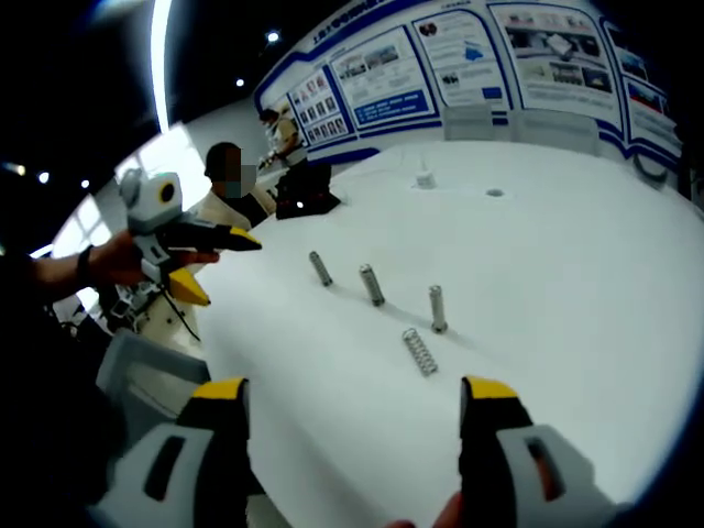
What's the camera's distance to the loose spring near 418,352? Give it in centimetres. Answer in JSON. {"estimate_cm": 20.8}
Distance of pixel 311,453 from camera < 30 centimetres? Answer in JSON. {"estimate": true}
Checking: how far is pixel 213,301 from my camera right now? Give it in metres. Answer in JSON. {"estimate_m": 0.439}
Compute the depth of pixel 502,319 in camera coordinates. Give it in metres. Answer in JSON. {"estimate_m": 0.201}
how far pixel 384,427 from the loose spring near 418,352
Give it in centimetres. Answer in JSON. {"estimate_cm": 7.9}
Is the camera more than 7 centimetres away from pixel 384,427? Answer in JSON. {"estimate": true}
